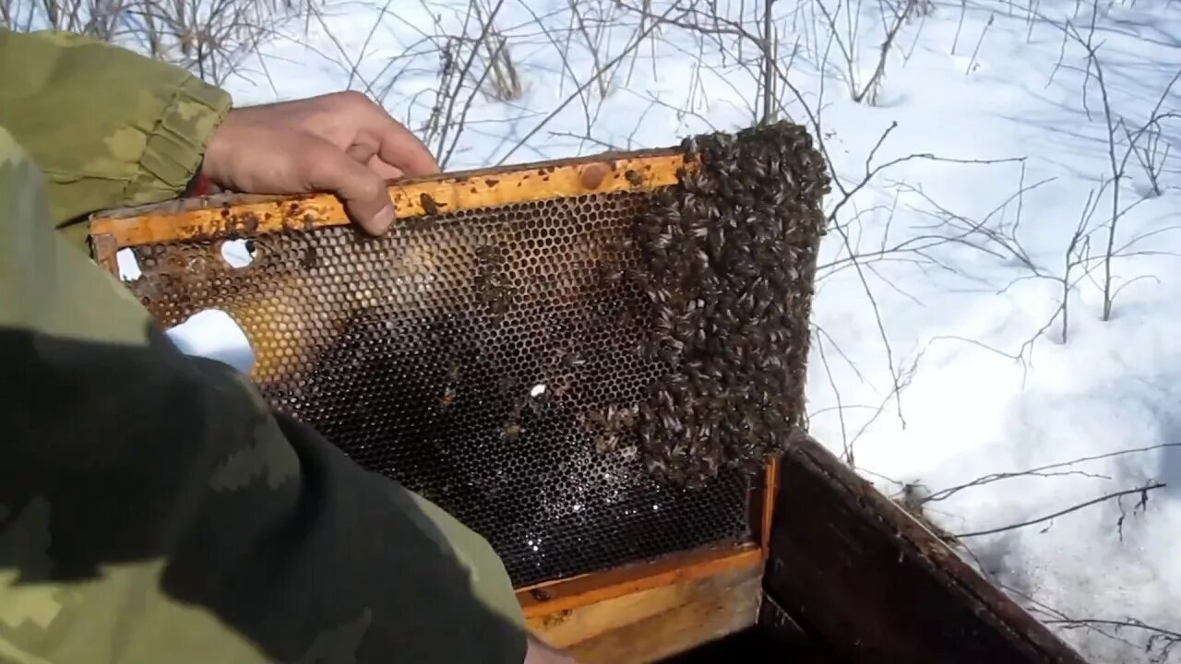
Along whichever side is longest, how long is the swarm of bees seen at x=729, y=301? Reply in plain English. About 24.4 centimetres.
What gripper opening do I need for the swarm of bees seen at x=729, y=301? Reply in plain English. Maybe 11.3 centimetres.
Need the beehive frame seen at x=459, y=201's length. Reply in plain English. 45.8 centimetres end to end.
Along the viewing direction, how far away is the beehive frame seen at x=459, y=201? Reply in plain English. About 99.5 centimetres.
